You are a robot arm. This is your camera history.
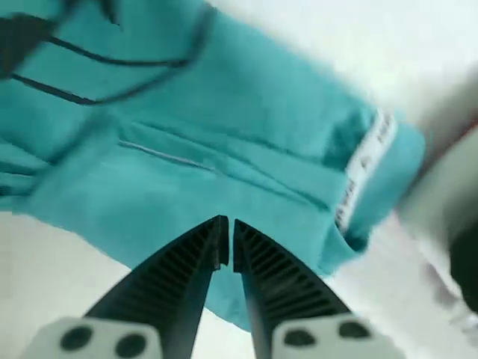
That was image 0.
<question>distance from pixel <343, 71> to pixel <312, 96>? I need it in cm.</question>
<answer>1.9 centimetres</answer>
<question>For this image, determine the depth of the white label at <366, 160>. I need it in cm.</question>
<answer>15.2 centimetres</answer>
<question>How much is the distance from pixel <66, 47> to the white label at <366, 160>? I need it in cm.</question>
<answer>14.0 centimetres</answer>
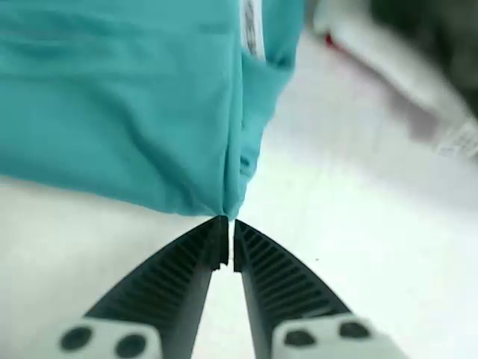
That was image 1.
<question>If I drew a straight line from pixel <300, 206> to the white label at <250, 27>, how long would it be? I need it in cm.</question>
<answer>8.4 centimetres</answer>
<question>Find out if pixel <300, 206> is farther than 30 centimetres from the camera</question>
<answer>no</answer>
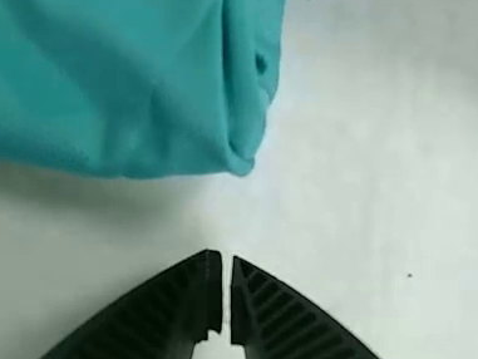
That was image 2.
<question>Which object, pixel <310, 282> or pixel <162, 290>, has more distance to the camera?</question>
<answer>pixel <310, 282></answer>
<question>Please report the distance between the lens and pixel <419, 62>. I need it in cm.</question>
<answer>14.5 centimetres</answer>
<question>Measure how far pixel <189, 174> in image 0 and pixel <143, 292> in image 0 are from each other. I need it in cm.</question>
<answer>7.6 centimetres</answer>
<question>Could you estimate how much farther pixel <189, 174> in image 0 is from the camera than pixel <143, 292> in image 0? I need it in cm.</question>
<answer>6.9 centimetres</answer>
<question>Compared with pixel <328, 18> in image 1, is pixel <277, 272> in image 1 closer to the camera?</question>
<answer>yes</answer>
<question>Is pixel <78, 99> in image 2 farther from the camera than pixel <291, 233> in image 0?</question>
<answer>no</answer>
